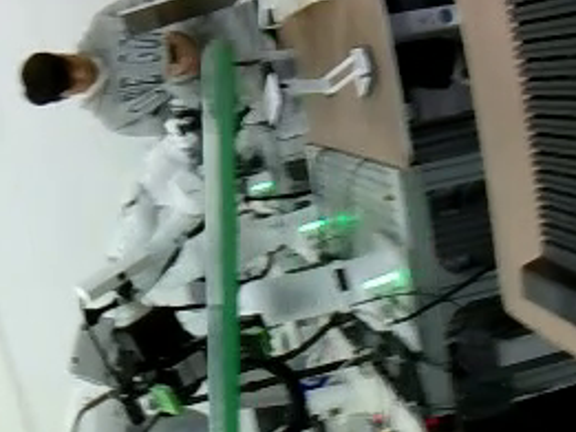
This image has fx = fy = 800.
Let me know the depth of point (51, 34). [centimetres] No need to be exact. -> 425 cm
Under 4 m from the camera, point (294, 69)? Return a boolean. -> true
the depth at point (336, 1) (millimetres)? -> 1828 mm
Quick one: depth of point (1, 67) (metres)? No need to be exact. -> 4.22 m
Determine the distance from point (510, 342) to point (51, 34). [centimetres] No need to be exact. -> 316 cm
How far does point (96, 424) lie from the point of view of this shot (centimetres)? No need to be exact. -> 71 cm
